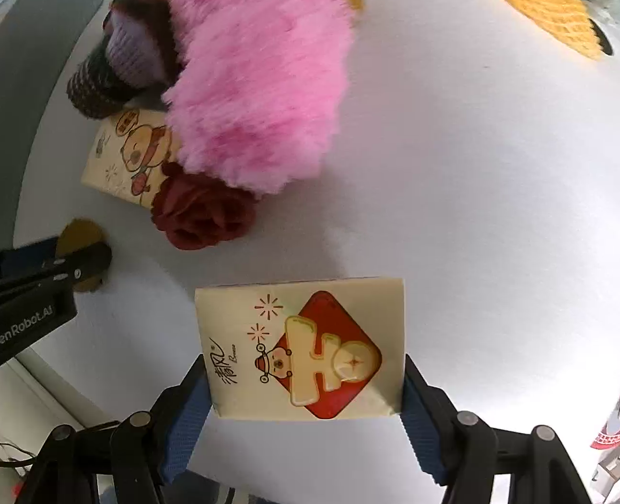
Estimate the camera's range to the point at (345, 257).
15 centimeters.
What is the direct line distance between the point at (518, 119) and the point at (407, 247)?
12 centimeters.
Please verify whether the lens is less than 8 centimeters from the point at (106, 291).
No.
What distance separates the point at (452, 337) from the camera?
15 centimeters.
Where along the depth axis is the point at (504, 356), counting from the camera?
14 centimeters.
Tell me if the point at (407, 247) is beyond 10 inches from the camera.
No.
